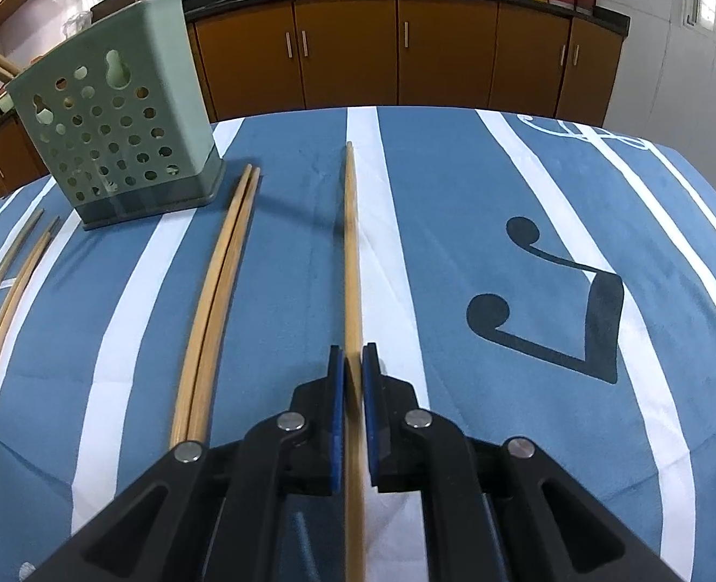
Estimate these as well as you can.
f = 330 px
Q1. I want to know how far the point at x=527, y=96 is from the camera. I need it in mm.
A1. 1160 millimetres

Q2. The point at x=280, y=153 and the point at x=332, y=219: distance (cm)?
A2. 9.4 centimetres

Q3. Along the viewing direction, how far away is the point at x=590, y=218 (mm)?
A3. 186 millimetres

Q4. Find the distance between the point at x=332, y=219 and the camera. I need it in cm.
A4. 18.6 centimetres

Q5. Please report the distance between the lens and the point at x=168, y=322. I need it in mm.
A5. 145 millimetres

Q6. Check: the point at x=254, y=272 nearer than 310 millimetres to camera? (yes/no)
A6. yes

